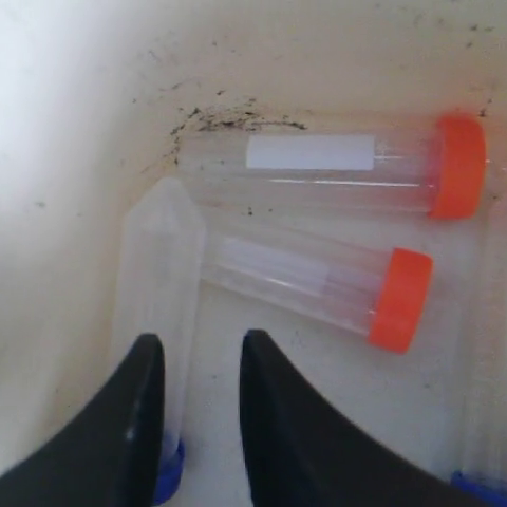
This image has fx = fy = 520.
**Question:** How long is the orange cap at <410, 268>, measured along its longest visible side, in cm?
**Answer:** 3.5 cm

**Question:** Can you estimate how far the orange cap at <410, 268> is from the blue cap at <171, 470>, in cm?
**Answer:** 11.4 cm

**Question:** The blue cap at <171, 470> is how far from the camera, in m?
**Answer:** 0.197 m

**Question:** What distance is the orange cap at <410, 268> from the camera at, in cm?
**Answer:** 17.7 cm

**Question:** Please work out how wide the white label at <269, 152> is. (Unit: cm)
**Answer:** 1.3 cm

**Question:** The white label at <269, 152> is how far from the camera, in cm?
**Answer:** 20.2 cm

